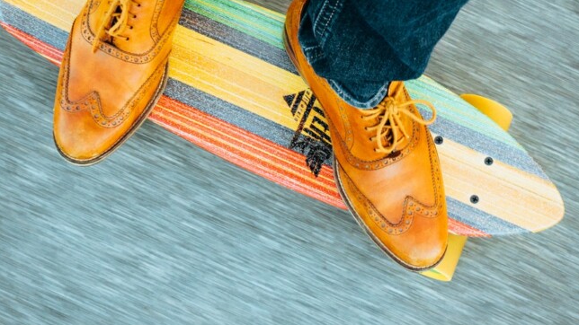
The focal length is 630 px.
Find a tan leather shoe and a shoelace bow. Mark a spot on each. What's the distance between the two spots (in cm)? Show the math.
Tan leather shoe: at (382, 164), depth ≈ 61.0 cm
Shoelace bow: at (123, 8), depth ≈ 58.7 cm
Difference in the image plane ≈ 28.7 cm
Depth difference = 61.0 − 58.7 = 2.3 cm
Distance = √(difference in the image plane² + depth difference²) = √(28.7² + 2.3²) = 28.8 cm
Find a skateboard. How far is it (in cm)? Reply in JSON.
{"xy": [280, 106], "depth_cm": 67.0}
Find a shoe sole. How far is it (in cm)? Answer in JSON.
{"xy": [342, 186], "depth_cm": 63.9}
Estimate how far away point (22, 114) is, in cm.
69.2
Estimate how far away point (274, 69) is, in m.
0.68
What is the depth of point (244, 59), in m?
0.68
